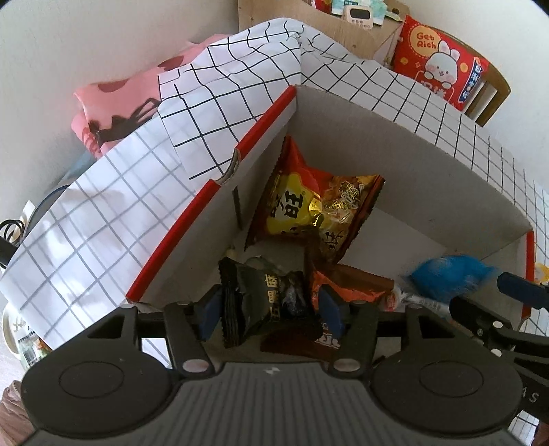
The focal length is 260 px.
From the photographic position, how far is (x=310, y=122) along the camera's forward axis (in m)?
0.220

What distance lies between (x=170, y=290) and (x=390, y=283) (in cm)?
16.0

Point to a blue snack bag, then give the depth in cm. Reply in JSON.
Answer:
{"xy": [445, 278], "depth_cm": 19.2}

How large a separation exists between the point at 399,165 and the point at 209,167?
0.663ft

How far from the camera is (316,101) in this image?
0.200 m

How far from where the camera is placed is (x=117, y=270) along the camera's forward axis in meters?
0.219

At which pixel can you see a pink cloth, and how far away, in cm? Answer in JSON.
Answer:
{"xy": [112, 106], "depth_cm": 30.4}

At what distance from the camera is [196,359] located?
6.2 centimetres

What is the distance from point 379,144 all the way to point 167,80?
1.162 feet

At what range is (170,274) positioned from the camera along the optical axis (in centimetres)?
14.2

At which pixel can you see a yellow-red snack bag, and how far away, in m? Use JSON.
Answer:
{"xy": [308, 205], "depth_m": 0.188}

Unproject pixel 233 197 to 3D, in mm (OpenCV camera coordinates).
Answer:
(-28, -24, 187)

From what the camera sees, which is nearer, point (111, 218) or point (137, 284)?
point (137, 284)

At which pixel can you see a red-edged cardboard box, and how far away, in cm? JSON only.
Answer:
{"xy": [405, 144], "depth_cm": 19.1}

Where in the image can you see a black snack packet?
(264,298)

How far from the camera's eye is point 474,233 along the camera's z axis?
0.208 metres

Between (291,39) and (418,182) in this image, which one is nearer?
(418,182)

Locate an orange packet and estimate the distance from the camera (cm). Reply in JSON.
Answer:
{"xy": [346, 283], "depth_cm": 17.8}

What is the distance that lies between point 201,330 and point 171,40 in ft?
1.749

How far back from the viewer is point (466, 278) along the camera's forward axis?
183 mm

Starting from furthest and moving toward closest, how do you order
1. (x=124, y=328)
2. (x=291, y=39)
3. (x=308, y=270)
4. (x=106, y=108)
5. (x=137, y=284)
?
1. (x=291, y=39)
2. (x=106, y=108)
3. (x=308, y=270)
4. (x=137, y=284)
5. (x=124, y=328)

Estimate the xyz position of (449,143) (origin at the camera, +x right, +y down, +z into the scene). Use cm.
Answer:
(28.9, -13.9, 32.7)

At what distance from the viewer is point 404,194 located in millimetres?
231
